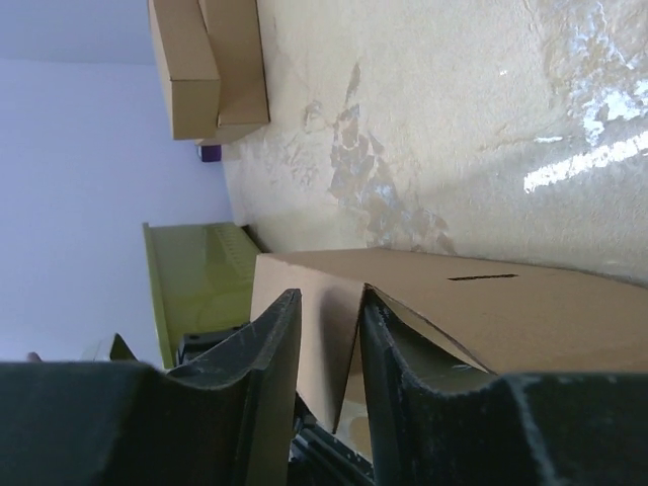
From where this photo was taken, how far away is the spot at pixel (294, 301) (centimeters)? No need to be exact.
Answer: That's 13 centimeters.
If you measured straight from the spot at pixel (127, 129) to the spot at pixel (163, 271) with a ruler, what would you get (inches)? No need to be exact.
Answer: Roughly 18 inches.
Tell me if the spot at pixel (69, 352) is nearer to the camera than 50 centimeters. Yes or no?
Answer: no
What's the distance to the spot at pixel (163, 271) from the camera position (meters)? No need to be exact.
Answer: The depth is 0.48 meters.
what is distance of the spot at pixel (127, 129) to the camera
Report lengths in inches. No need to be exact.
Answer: The depth is 31 inches.
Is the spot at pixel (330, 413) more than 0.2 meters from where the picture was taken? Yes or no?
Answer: no
